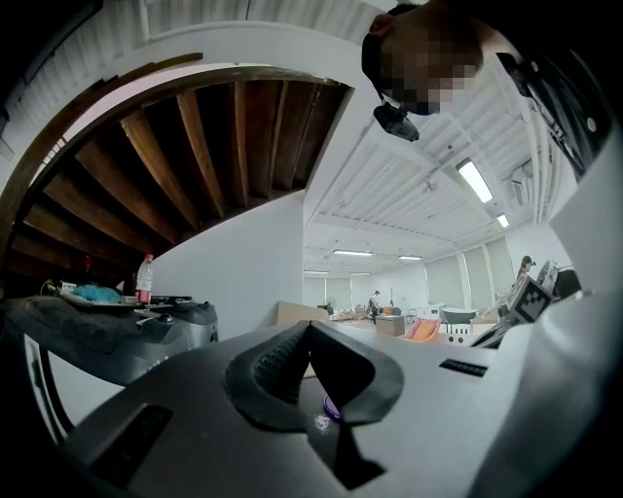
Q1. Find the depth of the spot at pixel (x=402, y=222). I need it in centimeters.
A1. approximately 279.7 centimeters

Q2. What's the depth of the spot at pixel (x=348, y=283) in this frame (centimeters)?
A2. approximately 610.6 centimeters

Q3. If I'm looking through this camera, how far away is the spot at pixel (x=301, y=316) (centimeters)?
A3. approximately 134.9 centimeters

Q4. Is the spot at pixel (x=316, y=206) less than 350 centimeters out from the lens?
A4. yes

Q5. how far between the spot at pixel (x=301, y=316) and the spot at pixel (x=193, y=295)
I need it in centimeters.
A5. approximately 105.5 centimeters

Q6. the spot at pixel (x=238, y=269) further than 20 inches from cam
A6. yes

